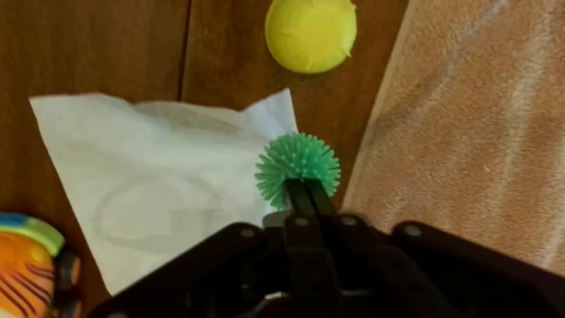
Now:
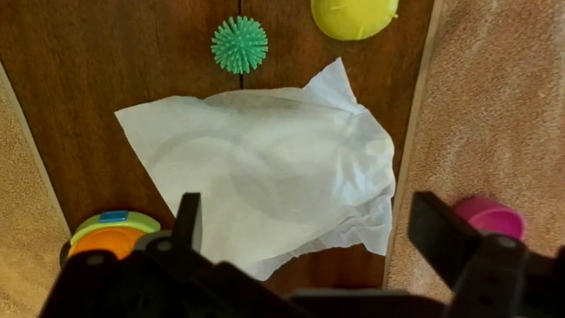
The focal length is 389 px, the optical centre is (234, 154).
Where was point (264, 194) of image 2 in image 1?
[183, 222]
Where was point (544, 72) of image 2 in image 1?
[491, 146]
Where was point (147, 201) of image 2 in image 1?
[54, 208]
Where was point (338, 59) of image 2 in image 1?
[286, 90]
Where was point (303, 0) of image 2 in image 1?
[259, 20]
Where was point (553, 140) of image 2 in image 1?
[492, 218]
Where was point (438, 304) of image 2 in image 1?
on the gripper
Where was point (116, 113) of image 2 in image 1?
[31, 100]
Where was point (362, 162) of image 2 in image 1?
hidden
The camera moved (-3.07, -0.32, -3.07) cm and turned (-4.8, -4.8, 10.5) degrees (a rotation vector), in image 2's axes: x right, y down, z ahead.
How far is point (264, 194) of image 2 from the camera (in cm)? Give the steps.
In image 1: (183, 222)
Lens distortion: small
Corrected for the turn = (183, 222) rotated by (4.8, 4.8, -10.5) degrees = (226, 194)
Shift in x = 226 − 264 = -38 px
Pixels from centre = 226 − 234 = -8 px
Depth = (focal length × move right − pixels from centre × move ahead) ÷ shift = (389 × (-3.07) − (-8) × (-3.07)) ÷ (-38) = (-1194.23 − 24.56) ÷ (-38) = -1218.79 ÷ (-38) = 32.1 cm
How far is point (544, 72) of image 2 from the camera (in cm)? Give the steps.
In image 1: (491, 146)
Lens distortion: small
Corrected for the turn = (491, 146) rotated by (4.8, 4.8, -10.5) degrees = (534, 58)
Shift in y = 58 − 72 = -14 px
Pixels from centre = 58 − 154 = -96 px
Depth = (focal length × move down − pixels from centre × move ahead) ÷ shift = (389 × (-0.32) − (-96) × (-3.07)) ÷ (-14) = (-124.48 − 294.72) ÷ (-14) = -419.2 ÷ (-14) = 29.9 cm
